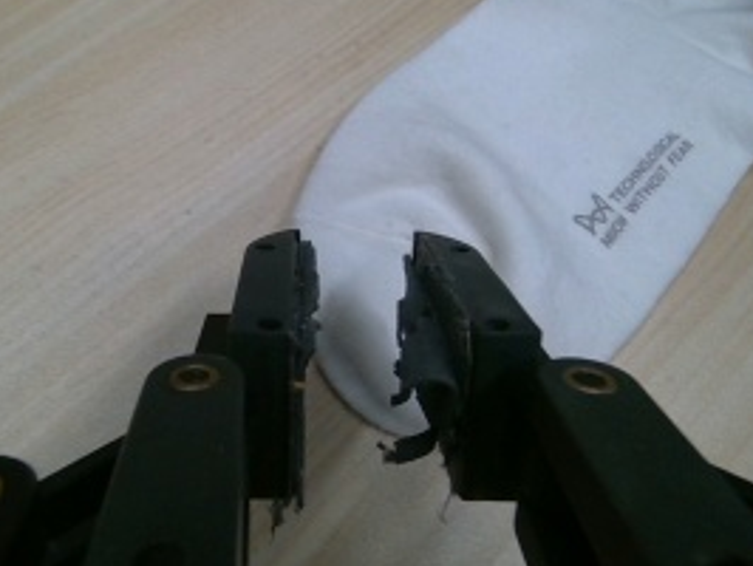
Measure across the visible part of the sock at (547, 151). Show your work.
Physical size ≈ 8.0 cm
Opposite edges: (440, 43), (672, 276)
Size in the image = √((672 - 440)² + (276 - 43)²) = 329 px
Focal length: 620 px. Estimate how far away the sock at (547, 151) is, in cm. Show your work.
Distance from the camera = focal length × physical size / size in the image = 620 × 8.0 / 329 = 15.1 cm
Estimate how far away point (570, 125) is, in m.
0.155
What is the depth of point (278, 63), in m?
0.154
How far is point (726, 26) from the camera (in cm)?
17.0
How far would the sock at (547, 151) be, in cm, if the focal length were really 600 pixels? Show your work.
Distance from the camera = focal length × physical size / size in the image = 600 × 8.0 / 329 = 14.6 cm
